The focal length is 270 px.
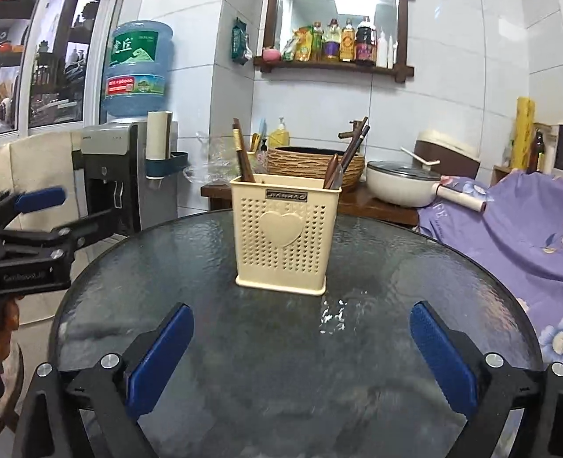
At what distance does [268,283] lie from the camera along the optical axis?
1.293 ft

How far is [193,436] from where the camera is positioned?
170mm

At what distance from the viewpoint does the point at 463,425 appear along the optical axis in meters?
0.162

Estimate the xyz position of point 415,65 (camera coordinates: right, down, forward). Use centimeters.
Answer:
(63.0, -78.6, 100.8)

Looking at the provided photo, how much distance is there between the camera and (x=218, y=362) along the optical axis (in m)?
0.257

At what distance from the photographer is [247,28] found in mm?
1034

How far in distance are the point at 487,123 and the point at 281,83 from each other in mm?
1069

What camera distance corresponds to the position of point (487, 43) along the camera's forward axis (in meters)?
0.820

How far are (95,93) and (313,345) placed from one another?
4.171ft

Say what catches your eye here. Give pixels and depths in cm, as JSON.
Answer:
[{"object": "cream perforated utensil holder", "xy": [286, 234], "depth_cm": 35.7}, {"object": "lidded pan", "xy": [402, 186], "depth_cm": 80.6}]

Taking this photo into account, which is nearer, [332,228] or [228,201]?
[332,228]

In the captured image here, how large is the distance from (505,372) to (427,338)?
0.137 feet

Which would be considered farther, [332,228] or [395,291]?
[395,291]

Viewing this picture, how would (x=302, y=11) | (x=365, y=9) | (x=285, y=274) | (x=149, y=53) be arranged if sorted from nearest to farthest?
(x=285, y=274) → (x=149, y=53) → (x=365, y=9) → (x=302, y=11)

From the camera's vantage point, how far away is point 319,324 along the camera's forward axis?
0.326 meters

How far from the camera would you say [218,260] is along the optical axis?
0.472 metres

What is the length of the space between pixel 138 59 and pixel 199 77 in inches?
10.53

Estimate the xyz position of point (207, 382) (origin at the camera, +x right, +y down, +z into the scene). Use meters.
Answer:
(-0.076, 0.151, 0.229)
